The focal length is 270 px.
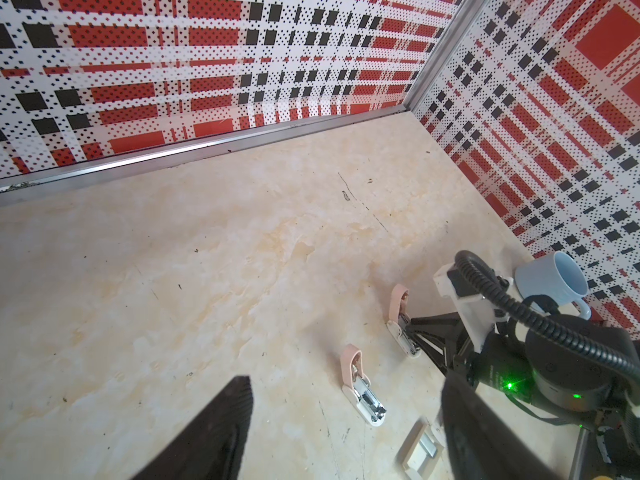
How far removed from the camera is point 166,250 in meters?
0.364

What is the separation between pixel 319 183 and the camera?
50.0cm

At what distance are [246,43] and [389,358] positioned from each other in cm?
48.1

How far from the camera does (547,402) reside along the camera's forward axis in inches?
9.03

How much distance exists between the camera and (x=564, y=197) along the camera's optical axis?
0.584 m

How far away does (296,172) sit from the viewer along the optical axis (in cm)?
49.4

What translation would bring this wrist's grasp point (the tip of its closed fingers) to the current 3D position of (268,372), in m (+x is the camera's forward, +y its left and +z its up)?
(0.241, 0.069, -0.099)

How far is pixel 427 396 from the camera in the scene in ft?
1.248

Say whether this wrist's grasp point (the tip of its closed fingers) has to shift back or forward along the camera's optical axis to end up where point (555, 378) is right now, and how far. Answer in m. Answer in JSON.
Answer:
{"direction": "forward", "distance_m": 0.099}

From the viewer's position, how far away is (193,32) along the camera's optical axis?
1.174 ft

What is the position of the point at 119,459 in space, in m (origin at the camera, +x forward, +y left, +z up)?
(0.268, 0.181, -0.186)

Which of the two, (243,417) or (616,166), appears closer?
(243,417)

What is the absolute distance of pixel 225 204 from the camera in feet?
1.376

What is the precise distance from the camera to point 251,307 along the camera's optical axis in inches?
14.31

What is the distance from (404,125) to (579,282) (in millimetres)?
508

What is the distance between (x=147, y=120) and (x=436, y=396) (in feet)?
1.864

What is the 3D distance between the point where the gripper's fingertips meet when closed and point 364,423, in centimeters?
30.0

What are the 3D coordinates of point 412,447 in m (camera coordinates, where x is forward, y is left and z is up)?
(0.342, -0.120, -0.251)

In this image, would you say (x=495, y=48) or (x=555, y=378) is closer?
(x=555, y=378)

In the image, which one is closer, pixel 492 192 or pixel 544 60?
pixel 544 60

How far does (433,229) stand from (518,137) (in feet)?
1.092

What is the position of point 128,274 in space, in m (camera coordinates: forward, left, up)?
(0.339, 0.221, -0.037)

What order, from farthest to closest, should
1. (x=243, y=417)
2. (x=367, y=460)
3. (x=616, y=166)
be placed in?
1. (x=616, y=166)
2. (x=367, y=460)
3. (x=243, y=417)

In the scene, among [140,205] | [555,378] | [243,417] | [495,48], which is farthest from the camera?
[495,48]

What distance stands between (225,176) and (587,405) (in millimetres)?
483

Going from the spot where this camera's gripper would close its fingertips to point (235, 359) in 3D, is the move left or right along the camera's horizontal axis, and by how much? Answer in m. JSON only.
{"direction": "left", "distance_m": 0.106}

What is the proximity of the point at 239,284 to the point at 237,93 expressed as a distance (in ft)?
1.001
